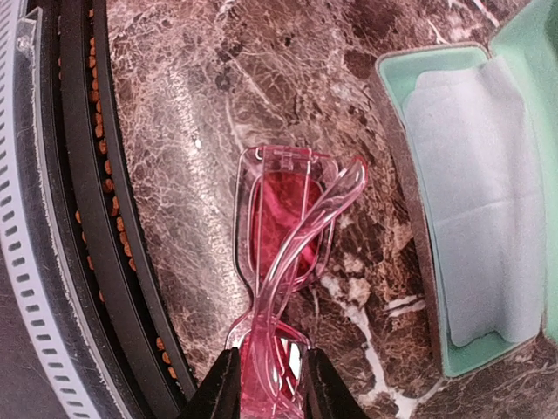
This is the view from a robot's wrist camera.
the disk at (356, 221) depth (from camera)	no disk visible
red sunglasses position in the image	(283, 227)
